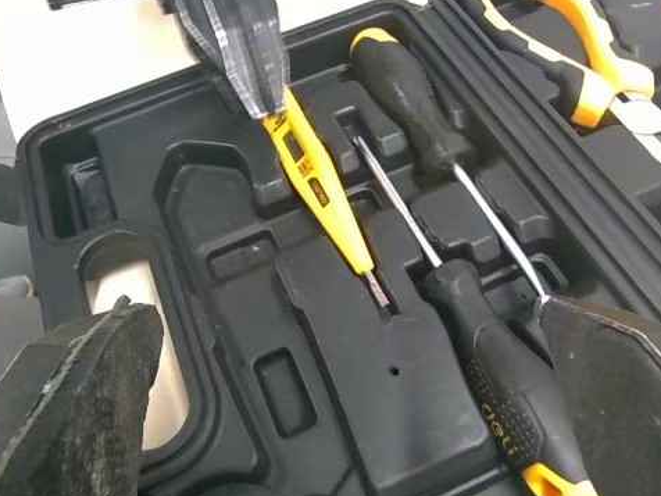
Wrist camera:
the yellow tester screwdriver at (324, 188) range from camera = 0.210 metres
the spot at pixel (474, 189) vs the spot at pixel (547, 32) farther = the spot at pixel (547, 32)
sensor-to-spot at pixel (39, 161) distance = 0.224 metres
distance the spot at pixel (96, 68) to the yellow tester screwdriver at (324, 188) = 0.170 metres
